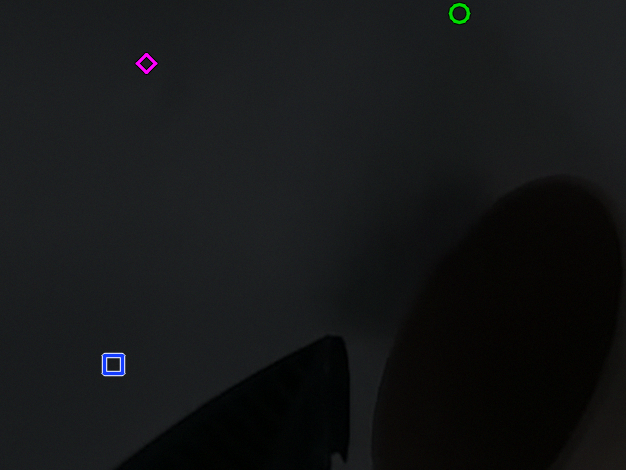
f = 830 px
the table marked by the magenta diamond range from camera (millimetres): 180
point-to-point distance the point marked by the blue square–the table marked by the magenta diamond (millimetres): 72
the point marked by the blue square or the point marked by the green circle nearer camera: point marked by the green circle
